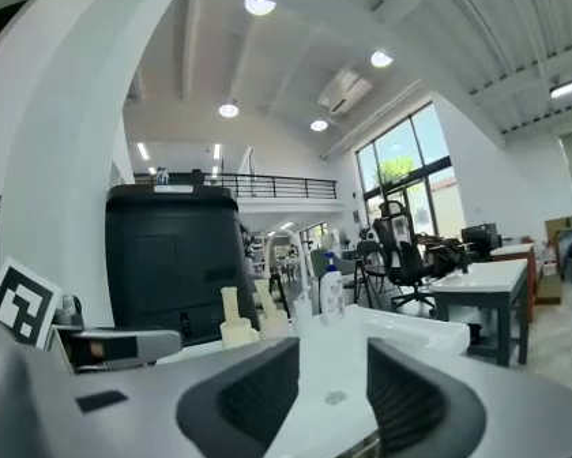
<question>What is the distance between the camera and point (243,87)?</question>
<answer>16.0 feet</answer>
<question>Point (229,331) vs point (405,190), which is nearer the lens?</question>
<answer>point (229,331)</answer>
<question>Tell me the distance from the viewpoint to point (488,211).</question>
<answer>9.5 feet</answer>
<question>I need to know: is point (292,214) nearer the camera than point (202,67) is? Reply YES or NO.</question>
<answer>NO</answer>
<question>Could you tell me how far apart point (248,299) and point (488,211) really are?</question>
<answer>15.5 feet</answer>
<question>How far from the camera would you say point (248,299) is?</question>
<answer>2.7 feet</answer>
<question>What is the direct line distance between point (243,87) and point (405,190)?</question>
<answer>16.8 feet</answer>
